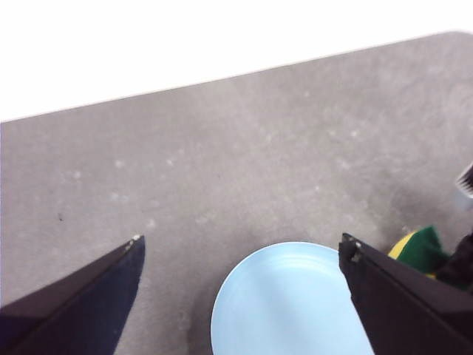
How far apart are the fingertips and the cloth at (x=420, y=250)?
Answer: about 318 mm
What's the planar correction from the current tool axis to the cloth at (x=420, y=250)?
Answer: right by 198 mm, then down by 135 mm
